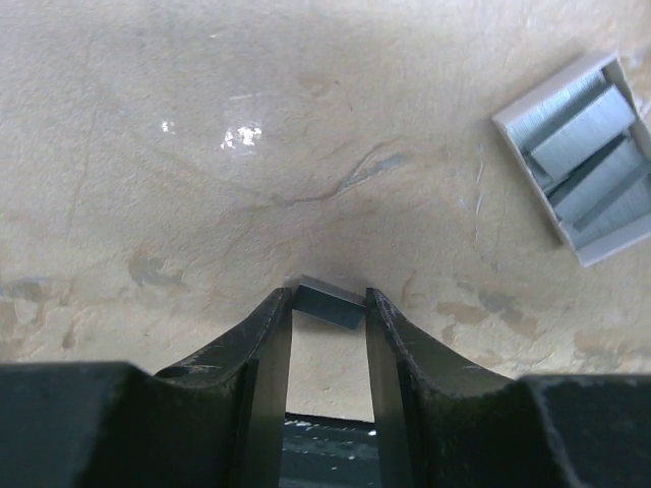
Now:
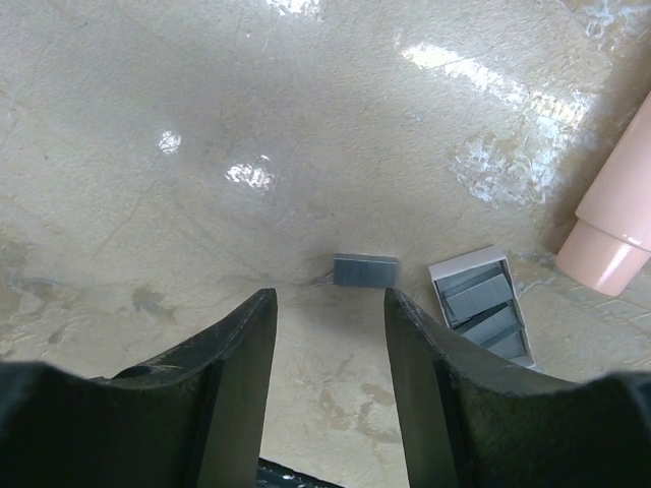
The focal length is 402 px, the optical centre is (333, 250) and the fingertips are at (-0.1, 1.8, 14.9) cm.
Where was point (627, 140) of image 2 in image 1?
out of view
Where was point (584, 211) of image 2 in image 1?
out of view
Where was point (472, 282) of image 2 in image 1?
[566, 116]
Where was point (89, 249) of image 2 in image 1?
[57, 228]
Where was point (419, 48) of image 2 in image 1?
out of view
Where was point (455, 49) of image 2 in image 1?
out of view
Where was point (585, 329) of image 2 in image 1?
out of view
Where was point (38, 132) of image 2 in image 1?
out of view
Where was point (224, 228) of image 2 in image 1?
[201, 149]
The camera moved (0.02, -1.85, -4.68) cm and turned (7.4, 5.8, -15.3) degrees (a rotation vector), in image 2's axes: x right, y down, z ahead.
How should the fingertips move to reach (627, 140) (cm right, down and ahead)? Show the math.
Same point in image 1: out of view, so can't triangulate
Estimated depth ~ 13.3 cm
Right of the camera ~ 9.9 cm
Down from the camera ~ -3.7 cm
Offset = (right, down, depth) - fingertips = (9.9, -3.7, 13.3) - (-0.1, 1.8, 14.9) = (10.0, -5.5, -1.6) cm
Is that point where the fingertips would close? no
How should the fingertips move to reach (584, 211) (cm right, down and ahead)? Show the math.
Same point in image 1: out of view, so can't triangulate
Estimated depth ~ 14.2 cm
Right of the camera = (x - centre x) * depth / focal length = (584 - 333) * 14.2 / 402 = 8.9 cm
Down from the camera = (y - centre y) * depth / focal length = (211 - 250) * 14.2 / 402 = -1.4 cm
Offset = (right, down, depth) - fingertips = (8.9, -1.4, 14.2) - (-0.1, 1.8, 14.9) = (9.0, -3.2, -0.7) cm
Is that point where the fingertips would close? no
